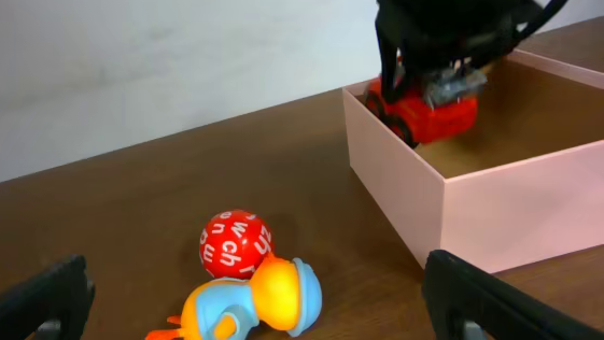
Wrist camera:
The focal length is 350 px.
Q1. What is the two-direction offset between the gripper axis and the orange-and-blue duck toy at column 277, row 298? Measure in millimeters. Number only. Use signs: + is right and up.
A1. (+12, -131)

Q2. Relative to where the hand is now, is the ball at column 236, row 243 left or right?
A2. left

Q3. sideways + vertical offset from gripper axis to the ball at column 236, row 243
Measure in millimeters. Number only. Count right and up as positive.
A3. (-20, -126)

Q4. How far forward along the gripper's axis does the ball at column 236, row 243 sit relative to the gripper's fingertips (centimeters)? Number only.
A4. 15

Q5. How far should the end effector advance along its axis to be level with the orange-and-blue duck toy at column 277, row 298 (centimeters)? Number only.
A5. 10

